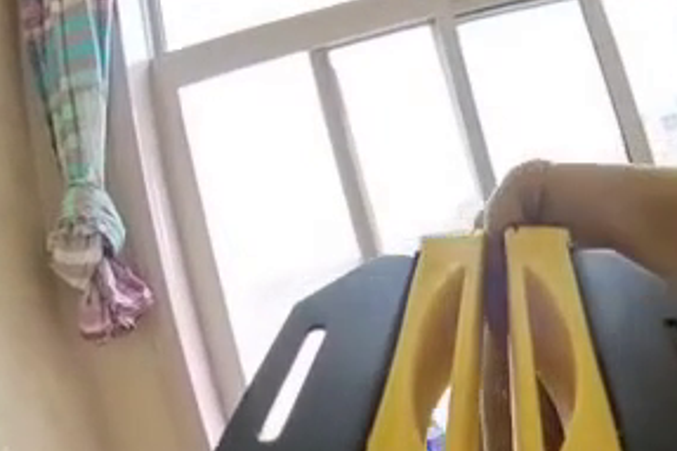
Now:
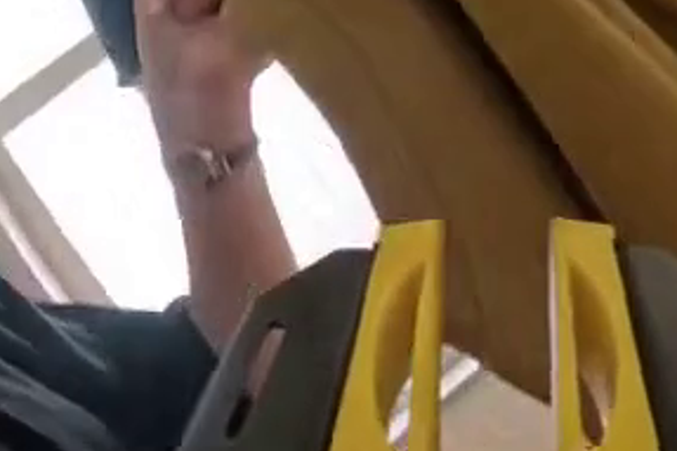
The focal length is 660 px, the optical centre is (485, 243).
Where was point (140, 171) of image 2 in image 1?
[302, 175]
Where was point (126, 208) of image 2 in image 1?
[277, 206]
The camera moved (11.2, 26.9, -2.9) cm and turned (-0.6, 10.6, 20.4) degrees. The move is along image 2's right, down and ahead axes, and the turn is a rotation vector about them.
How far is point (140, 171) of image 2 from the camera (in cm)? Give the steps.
In image 1: (302, 175)
Lens distortion: too large to triangulate
Estimated depth ≈ 188.6 cm
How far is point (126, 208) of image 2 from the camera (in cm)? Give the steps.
In image 1: (277, 206)
Lens distortion: too large to triangulate
Estimated depth ≈ 187.0 cm
